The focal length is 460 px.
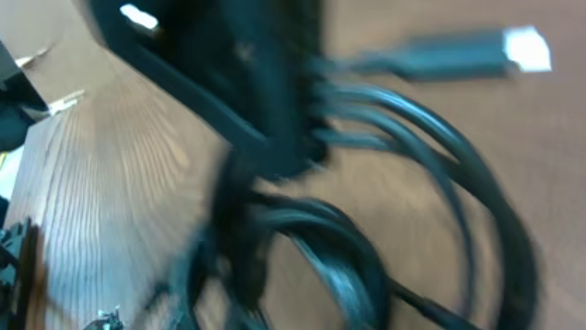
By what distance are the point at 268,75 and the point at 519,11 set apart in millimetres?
519

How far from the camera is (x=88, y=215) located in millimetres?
513

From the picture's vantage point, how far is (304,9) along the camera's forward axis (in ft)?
0.412

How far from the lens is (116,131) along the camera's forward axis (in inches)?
26.48

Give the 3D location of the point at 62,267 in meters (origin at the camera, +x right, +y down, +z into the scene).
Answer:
(-0.239, 0.106, 0.448)

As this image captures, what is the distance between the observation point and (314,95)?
0.126 meters

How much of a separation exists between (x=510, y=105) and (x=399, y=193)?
0.134 metres

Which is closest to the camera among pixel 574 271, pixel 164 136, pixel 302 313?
pixel 574 271

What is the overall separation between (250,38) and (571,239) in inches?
10.65

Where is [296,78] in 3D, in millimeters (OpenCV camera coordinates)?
(1, -22, 120)

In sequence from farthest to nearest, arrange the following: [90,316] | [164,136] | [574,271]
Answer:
1. [164,136]
2. [90,316]
3. [574,271]

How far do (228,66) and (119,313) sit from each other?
12.40 inches

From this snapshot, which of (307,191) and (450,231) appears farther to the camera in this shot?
(307,191)

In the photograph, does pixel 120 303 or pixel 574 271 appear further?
pixel 120 303

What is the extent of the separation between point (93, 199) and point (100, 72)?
42.3cm

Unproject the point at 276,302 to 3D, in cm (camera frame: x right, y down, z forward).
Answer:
(-1.3, 10.0, 33.1)

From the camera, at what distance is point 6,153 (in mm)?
3152

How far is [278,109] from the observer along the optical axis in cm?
12.1

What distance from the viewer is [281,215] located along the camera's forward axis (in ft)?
0.540

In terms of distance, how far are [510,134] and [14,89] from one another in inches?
135.11

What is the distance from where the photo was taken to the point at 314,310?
317 millimetres

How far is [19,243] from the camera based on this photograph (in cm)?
46.3

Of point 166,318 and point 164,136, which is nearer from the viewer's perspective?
point 166,318
